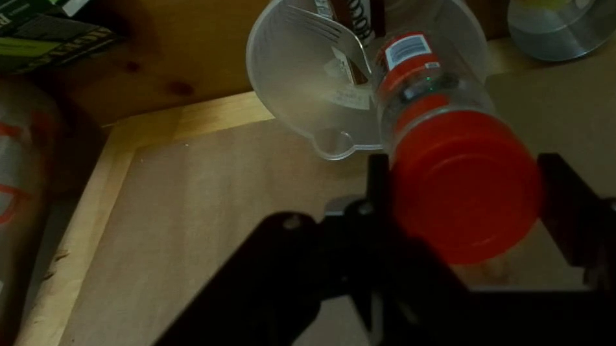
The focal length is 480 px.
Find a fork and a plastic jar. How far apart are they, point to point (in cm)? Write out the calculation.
Fork: at (302, 18), depth ≈ 31.8 cm
Plastic jar: at (467, 190), depth ≈ 14.9 cm
Offset in the image plane ≈ 12.0 cm
Depth offset = 31.8 − 14.9 = 16.9 cm
Distance = √(offset in the image plane² + depth offset²) = √(12.0² + 16.9²) = 20.7 cm
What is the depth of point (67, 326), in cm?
32.5
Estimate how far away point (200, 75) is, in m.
0.43
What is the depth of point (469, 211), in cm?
15.2
